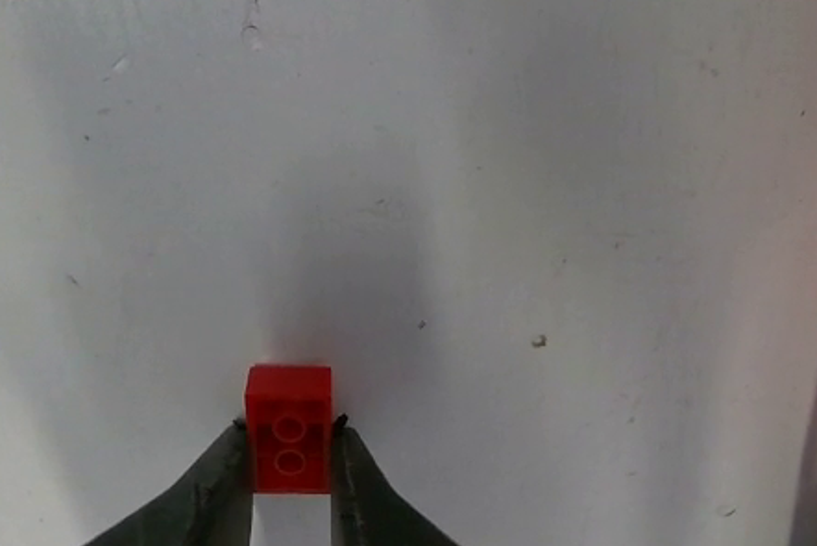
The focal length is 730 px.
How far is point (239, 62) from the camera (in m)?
0.113
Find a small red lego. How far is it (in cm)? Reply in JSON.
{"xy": [292, 419], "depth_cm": 13.7}
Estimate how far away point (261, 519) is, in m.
0.161
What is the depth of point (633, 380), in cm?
14.1
